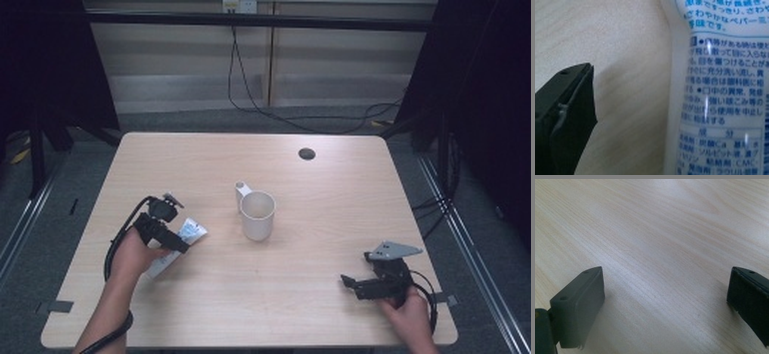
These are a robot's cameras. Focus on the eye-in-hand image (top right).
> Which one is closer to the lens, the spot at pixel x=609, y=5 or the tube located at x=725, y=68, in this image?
The tube located at x=725, y=68.
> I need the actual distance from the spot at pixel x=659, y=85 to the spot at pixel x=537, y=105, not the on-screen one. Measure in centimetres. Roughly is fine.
Around 6 centimetres.
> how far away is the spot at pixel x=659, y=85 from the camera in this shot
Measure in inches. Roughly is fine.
Around 5 inches.
